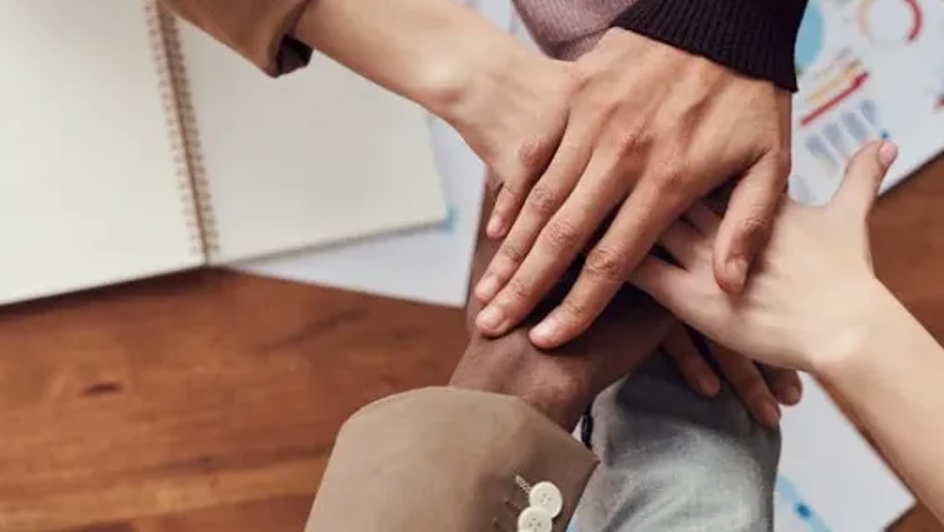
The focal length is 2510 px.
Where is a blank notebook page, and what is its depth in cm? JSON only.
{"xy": [304, 153], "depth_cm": 162.6}
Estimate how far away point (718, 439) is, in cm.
146.7
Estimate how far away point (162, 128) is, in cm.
161.6
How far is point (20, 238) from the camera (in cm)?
159.6
